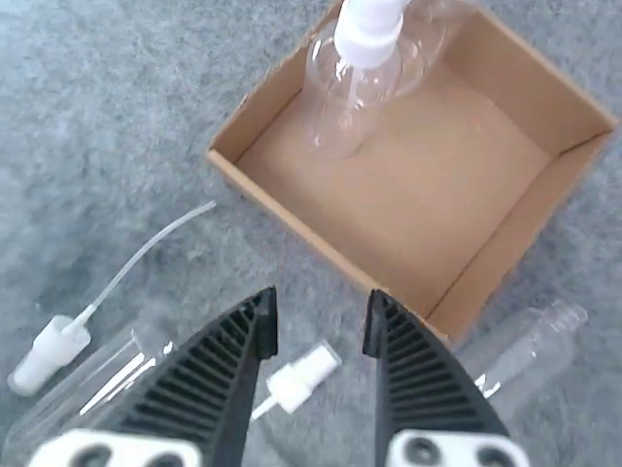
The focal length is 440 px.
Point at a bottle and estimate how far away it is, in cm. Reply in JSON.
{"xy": [528, 350], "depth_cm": 27.6}
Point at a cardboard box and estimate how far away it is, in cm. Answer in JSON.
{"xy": [426, 216], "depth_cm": 28.3}
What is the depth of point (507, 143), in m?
0.297
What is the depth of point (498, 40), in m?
0.271
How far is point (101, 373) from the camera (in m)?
0.251
